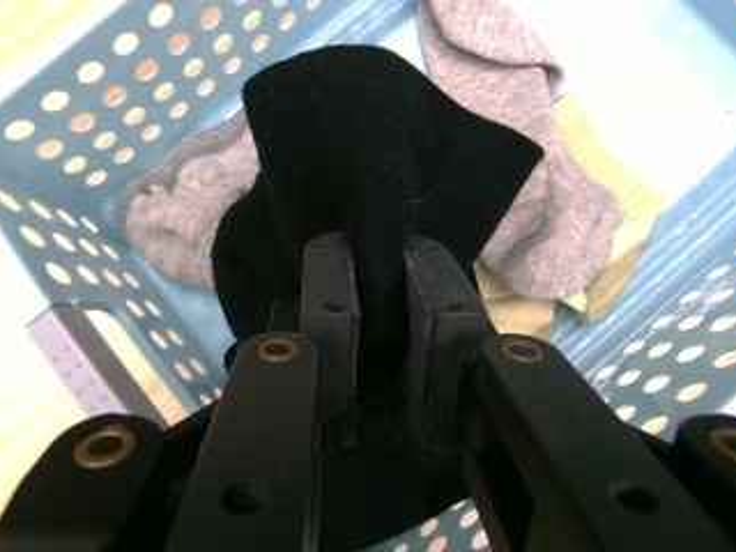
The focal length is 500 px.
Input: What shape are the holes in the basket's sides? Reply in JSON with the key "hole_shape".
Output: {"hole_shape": "round"}
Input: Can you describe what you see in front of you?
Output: My gripper is over a light blue plastic basket with perforated sides, and a piece of black fabric is between its jaws. Grey and yellow fabric items that look like socks lie in the basket around it.
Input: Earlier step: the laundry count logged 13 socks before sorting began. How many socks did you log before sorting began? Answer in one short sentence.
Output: I logged 13 socks before sorting began.
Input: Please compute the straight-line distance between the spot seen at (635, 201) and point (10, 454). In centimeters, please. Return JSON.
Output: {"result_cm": 30}
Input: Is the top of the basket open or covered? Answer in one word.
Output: Open
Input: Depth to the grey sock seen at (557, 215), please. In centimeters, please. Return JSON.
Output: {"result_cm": 20}
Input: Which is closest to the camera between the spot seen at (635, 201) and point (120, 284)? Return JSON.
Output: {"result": "point (120, 284)"}
